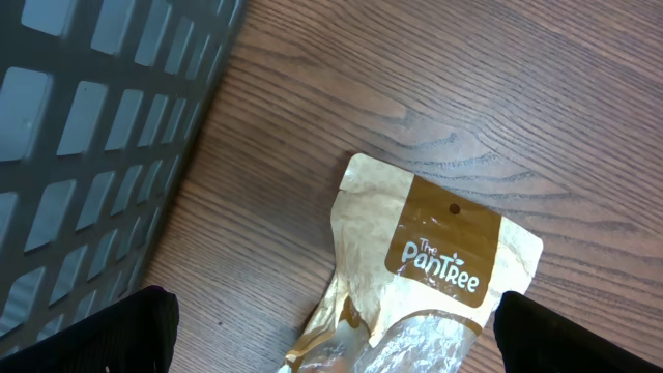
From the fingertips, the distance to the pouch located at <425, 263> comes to 12.8 cm.
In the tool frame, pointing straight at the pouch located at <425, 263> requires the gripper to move down.
